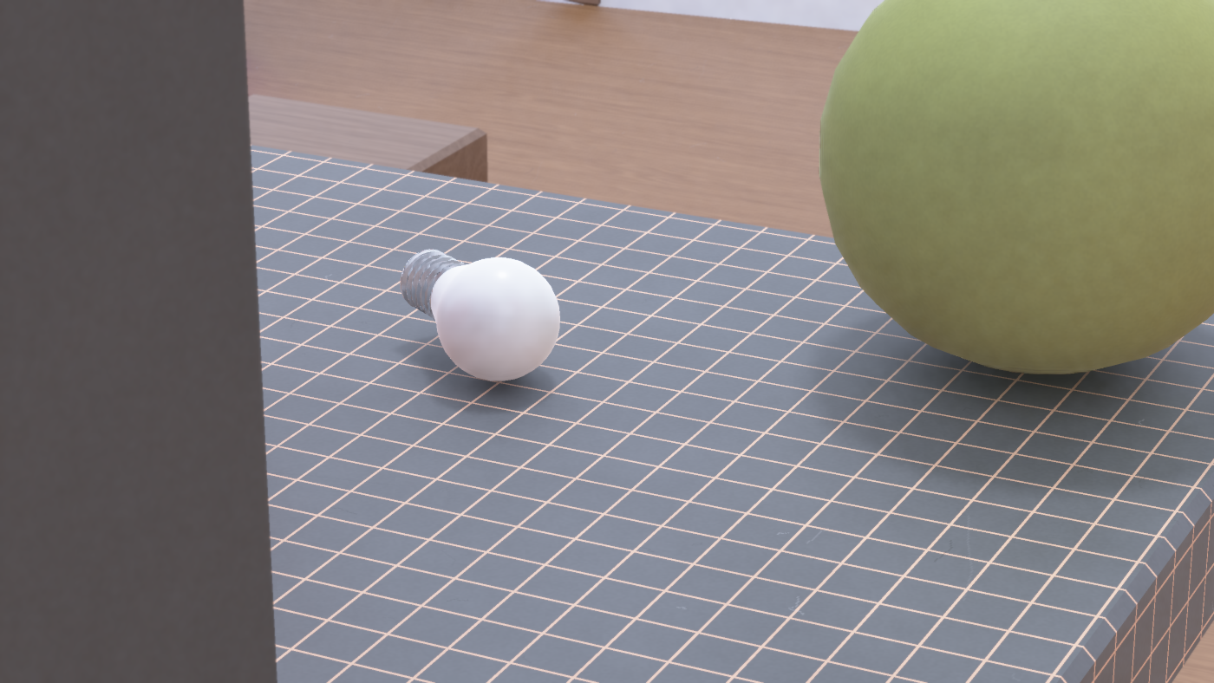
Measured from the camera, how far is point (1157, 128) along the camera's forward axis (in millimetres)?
510

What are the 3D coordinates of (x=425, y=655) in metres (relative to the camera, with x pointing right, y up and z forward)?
(-0.027, -0.047, 0.452)

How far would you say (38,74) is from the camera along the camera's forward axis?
233 mm

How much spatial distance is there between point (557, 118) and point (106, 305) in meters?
2.746

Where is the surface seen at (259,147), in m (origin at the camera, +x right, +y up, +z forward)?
(-0.078, 0.044, 0.678)

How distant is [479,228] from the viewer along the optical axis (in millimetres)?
628

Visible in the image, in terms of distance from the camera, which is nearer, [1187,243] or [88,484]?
[88,484]

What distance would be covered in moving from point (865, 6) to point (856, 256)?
2.748m

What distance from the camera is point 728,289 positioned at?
0.594 m

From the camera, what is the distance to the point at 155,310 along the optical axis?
25.1cm

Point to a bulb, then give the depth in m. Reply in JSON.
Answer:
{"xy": [485, 312], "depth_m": 0.538}

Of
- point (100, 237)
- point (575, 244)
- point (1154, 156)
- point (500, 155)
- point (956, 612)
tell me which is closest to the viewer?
point (100, 237)

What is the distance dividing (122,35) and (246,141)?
1.9 centimetres

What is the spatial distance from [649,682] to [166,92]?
0.214 m

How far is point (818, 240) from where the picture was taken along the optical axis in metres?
0.620

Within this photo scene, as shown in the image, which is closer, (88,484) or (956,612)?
(88,484)

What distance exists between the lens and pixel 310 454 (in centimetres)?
52.1

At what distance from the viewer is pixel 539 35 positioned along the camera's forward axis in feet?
10.678
